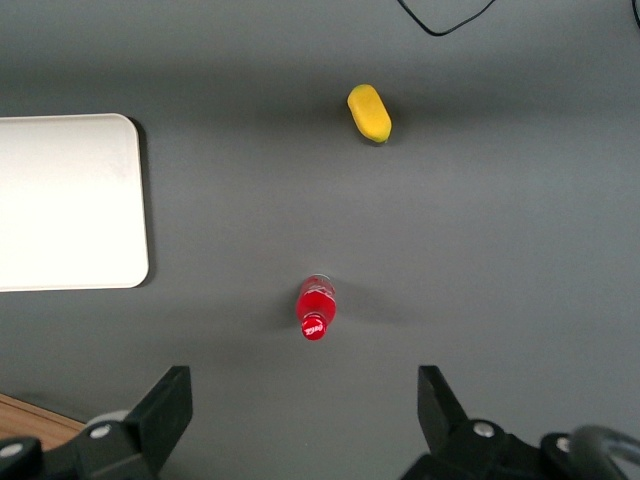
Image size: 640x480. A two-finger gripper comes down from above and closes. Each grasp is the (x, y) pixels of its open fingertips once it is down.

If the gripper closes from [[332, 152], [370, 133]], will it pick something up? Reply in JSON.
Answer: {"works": false, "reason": "finger_hits_object"}

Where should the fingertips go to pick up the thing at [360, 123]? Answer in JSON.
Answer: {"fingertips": [[349, 127], [386, 106]]}

